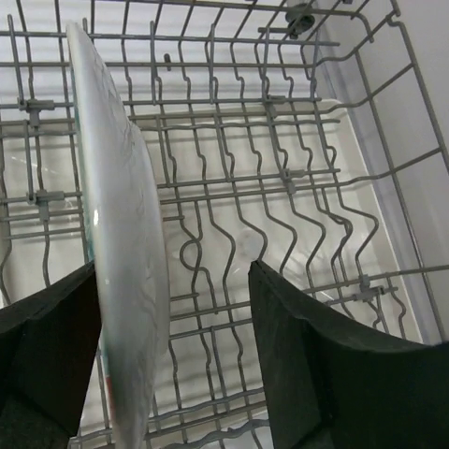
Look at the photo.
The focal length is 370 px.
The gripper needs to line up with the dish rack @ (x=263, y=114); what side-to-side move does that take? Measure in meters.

0.079 m right

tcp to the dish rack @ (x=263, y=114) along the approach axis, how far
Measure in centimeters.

25.1 cm

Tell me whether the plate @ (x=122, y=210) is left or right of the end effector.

left

